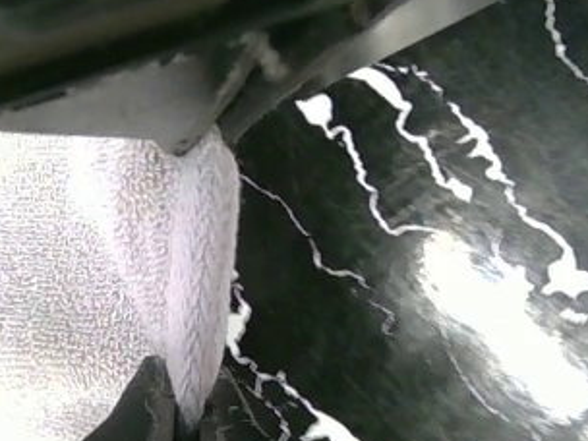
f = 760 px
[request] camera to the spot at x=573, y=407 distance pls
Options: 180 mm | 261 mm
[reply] 180 mm
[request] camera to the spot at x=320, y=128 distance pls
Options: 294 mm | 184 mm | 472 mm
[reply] 184 mm
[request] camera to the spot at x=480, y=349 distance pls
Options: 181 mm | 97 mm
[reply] 181 mm
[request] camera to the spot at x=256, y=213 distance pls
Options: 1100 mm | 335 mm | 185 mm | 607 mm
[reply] 185 mm
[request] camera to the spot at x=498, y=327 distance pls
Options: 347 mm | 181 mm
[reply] 181 mm
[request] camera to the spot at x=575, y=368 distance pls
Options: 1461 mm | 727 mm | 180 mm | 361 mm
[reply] 180 mm
